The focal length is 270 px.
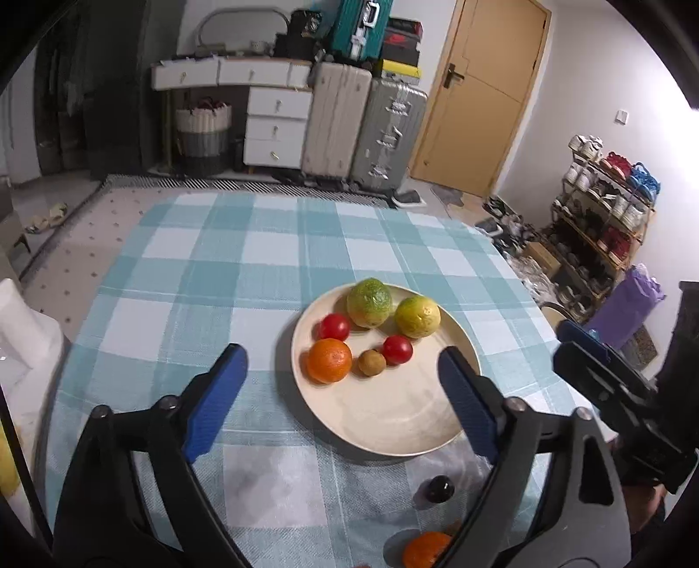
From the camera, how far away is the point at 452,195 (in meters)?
2.074

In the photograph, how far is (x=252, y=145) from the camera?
1.385 meters

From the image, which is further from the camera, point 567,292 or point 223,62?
point 567,292

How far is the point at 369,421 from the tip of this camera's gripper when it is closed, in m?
0.130

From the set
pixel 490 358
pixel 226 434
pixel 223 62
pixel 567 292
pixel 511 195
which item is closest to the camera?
pixel 226 434

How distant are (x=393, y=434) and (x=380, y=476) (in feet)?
0.137

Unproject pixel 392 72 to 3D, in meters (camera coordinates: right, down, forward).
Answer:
(0.292, -1.187, 1.241)

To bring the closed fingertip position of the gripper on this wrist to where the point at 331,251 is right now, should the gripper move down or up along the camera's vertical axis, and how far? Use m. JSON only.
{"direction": "up", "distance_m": 0.067}

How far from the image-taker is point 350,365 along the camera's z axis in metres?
0.229

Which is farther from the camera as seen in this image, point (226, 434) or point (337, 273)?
point (337, 273)

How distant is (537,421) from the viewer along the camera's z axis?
0.054m

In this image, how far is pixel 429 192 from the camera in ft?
6.467

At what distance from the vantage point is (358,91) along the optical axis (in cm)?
121.8

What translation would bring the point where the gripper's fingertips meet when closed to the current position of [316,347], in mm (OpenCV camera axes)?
(-23, 29, 97)

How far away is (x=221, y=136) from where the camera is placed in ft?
4.381

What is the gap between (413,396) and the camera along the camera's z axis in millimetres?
240

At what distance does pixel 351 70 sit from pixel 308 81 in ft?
0.823

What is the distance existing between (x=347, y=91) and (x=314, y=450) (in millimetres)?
1528

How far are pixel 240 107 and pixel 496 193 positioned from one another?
2.317 m

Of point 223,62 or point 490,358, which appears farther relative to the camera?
point 223,62

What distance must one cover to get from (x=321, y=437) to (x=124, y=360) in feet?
0.679

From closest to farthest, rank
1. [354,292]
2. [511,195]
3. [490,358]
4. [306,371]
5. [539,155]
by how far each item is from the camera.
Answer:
[306,371]
[354,292]
[490,358]
[539,155]
[511,195]

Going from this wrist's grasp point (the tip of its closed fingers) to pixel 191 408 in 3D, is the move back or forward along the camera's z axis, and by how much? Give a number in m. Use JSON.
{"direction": "back", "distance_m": 0.068}

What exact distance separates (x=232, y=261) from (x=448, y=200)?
1.979 m

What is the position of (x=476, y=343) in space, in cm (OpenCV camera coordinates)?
(17.4, 9.1, 31.2)

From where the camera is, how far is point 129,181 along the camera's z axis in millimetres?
1254

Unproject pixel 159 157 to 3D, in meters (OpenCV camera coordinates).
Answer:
(-1.268, -0.801, 1.415)
